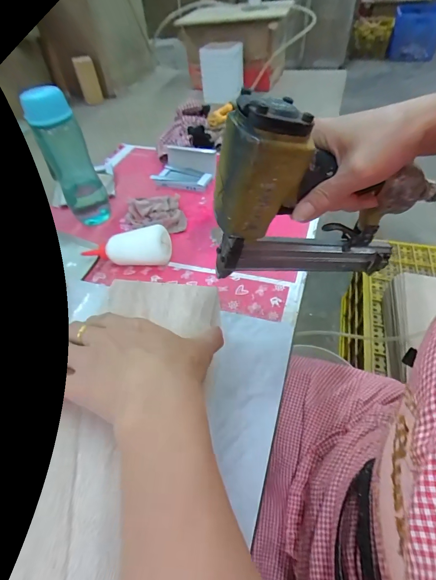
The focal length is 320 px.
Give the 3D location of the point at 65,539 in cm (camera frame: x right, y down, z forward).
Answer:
(-10.1, 16.5, 20.9)

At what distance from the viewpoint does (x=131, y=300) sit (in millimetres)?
351

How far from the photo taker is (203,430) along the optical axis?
175 millimetres

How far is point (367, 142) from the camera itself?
0.807ft

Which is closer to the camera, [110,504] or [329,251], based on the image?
[110,504]

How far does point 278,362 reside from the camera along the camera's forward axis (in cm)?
38.8

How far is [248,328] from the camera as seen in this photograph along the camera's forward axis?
16.66 inches

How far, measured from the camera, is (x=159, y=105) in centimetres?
122.8

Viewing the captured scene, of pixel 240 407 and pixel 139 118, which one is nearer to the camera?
pixel 240 407

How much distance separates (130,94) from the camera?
1.205 m

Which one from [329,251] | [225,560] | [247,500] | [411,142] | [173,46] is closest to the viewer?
[225,560]

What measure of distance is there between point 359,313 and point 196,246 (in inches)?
26.55

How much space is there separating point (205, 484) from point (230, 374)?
22.3cm

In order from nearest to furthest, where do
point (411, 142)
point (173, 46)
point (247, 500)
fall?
point (411, 142) < point (247, 500) < point (173, 46)

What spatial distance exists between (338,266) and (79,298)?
0.379 metres

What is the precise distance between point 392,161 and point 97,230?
55.0 cm

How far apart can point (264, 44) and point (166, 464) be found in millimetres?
1264

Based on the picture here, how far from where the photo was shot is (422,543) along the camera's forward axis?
130 mm

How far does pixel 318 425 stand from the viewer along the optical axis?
1.316 feet

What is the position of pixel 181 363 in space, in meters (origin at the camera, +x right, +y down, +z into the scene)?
(-0.025, 0.049, 0.213)

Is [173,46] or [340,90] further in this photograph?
[173,46]

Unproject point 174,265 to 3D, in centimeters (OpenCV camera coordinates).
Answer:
(-7.4, -4.3, 53.9)

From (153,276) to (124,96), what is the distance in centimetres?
100.0
